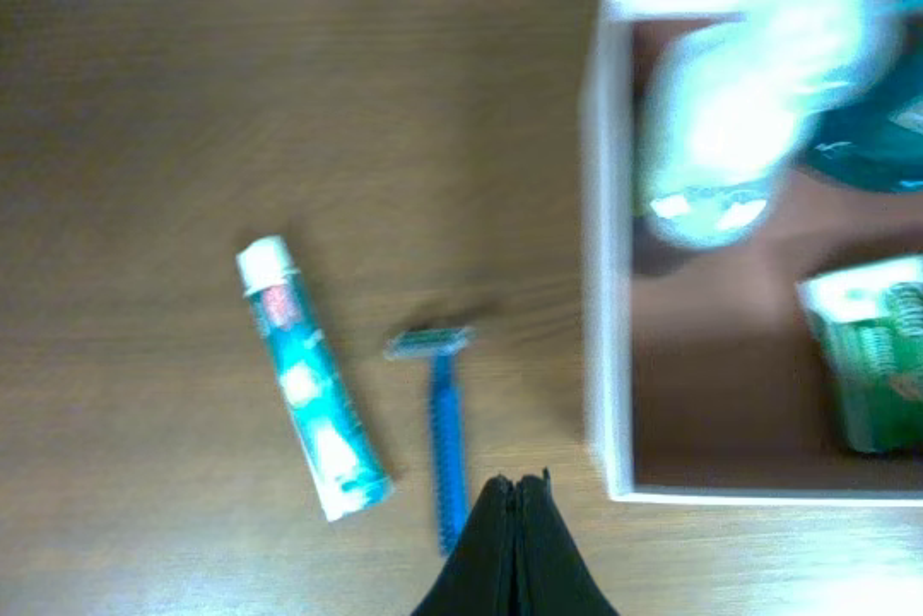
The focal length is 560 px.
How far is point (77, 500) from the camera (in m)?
0.298
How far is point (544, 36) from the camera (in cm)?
30.9
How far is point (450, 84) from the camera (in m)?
0.309
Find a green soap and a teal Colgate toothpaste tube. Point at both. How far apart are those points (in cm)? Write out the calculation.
Green soap: pixel (874, 305), depth ≈ 26.8 cm
Teal Colgate toothpaste tube: pixel (346, 471), depth ≈ 28.2 cm
Difference across the image ≈ 27.4 cm
Depth difference = 28.2 - 26.8 = 1.4 cm
Distance = √(difference across the image² + depth difference²) = √(27.4² + 1.4²) = 27.4 cm
